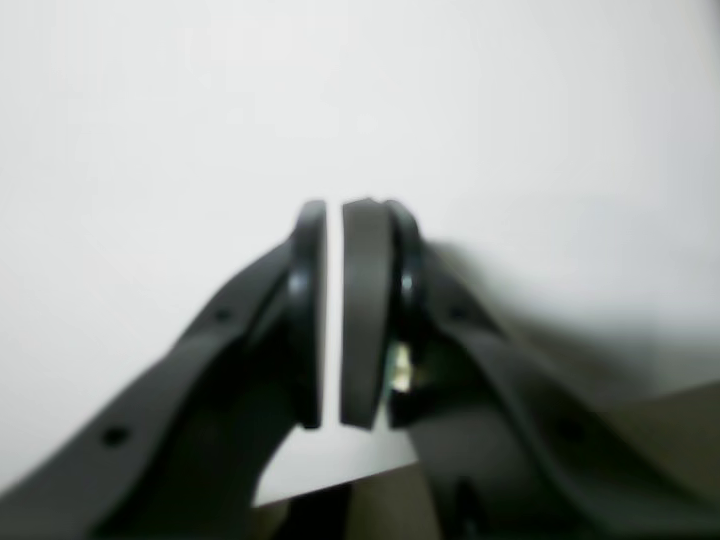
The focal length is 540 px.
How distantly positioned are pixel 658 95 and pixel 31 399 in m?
0.252

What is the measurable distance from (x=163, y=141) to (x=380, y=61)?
0.069 metres

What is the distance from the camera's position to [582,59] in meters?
0.130

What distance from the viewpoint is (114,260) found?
184mm

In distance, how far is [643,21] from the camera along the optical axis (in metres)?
0.124

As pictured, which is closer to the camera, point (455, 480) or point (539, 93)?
point (455, 480)

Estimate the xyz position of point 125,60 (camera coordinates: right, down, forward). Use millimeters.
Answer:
(-65, -58, 150)

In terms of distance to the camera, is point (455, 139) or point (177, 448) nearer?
point (177, 448)

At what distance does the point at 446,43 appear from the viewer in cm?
13.4

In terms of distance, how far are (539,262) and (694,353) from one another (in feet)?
0.180

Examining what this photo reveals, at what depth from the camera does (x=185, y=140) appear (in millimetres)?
159

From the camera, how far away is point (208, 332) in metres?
0.083

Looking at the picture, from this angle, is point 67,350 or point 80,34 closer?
point 80,34

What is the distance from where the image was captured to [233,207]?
0.547 feet

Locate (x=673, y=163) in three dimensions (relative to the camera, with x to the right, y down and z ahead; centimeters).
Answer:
(8.0, -2.7, 13.9)

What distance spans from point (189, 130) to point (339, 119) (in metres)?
0.045

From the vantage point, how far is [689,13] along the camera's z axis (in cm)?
12.2

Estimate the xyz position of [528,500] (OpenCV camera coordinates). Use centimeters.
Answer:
(1.9, 2.6, 6.2)

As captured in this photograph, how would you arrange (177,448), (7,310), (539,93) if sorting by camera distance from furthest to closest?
(7,310)
(539,93)
(177,448)

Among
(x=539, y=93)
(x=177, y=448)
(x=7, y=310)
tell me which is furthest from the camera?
(x=7, y=310)

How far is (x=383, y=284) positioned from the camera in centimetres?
9.6

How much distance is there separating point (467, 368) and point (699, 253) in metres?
0.107

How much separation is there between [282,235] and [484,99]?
7.1 cm
